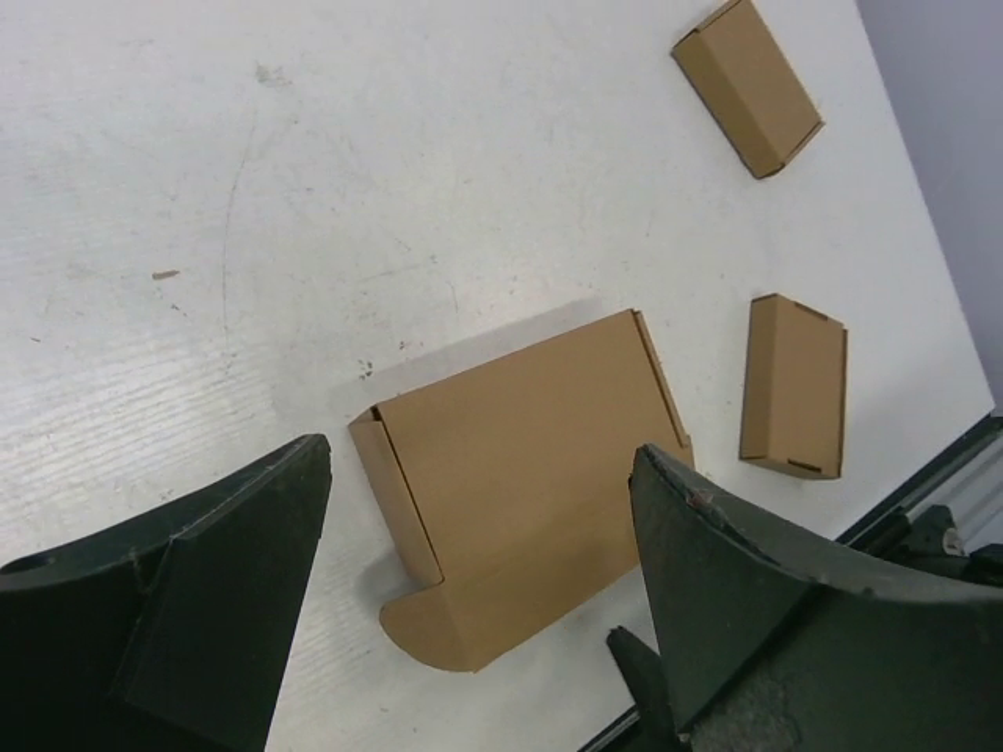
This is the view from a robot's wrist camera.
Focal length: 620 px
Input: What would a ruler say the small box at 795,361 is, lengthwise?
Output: 13.5 centimetres
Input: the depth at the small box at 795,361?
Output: 47.6 centimetres
